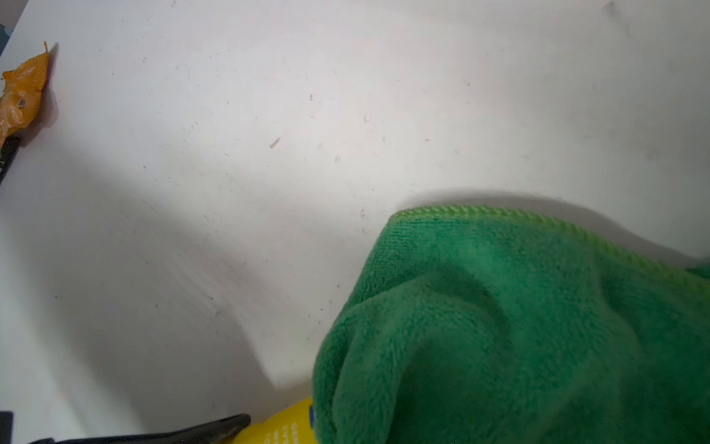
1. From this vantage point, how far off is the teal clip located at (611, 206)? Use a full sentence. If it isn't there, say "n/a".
n/a
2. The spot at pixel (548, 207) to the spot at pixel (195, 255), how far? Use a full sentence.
The spot at pixel (548, 207) and the spot at pixel (195, 255) sit about 17.3 centimeters from each other.
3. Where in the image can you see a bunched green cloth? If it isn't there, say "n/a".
(543, 351)
